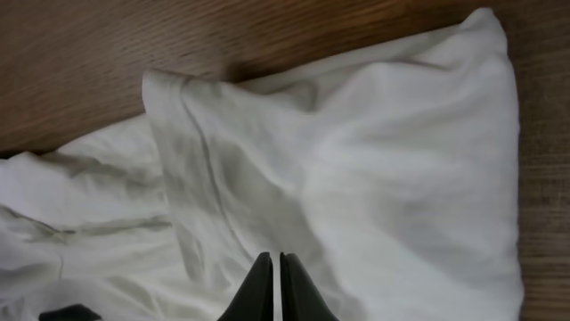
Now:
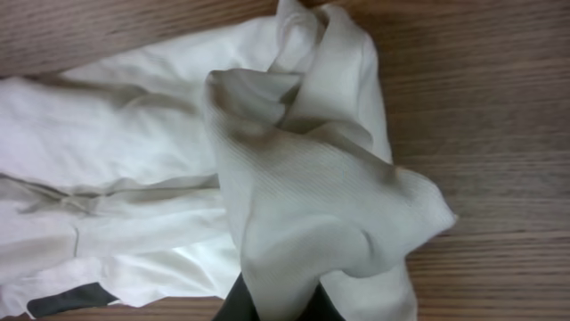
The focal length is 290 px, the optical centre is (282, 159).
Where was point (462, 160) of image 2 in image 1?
[552, 160]
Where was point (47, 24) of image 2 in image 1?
[135, 55]
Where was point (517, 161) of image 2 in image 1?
out of view
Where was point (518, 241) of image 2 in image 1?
out of view
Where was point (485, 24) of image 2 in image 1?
out of view
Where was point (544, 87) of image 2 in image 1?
out of view
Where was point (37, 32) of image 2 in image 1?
[127, 62]
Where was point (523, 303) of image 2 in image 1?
out of view
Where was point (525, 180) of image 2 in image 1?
out of view
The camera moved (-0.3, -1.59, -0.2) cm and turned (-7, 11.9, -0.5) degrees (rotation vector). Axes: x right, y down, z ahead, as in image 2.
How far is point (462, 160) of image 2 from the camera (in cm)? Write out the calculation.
In image 1: (552, 160)
Lens distortion: small
With the camera's turn undone = (552, 160) rotated by (7, -11.9, 0.5) degrees = (458, 129)
Shift in y = 129 - 160 = -31 px
Pixels from centre = 129 - 159 = -30 px
Depth = (focal length × move down - pixels from centre × move ahead) / shift = (290 × (-1.59) - (-30) × (-0.2)) / (-31) = (-461.1 - 6) / (-31) = -467.1 / (-31) = 15.1 cm
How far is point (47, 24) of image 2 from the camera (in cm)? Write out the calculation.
In image 1: (135, 55)
Lens distortion: small
With the camera's turn undone = (135, 55) rotated by (7, -11.9, 0.5) degrees = (38, -9)
Shift in y = -9 - 24 = -33 px
Pixels from centre = -9 - 159 = -168 px
Depth = (focal length × move down - pixels from centre × move ahead) / shift = (290 × (-1.59) - (-168) × (-0.2)) / (-33) = (-461.1 - 33.6) / (-33) = -494.7 / (-33) = 15.0 cm
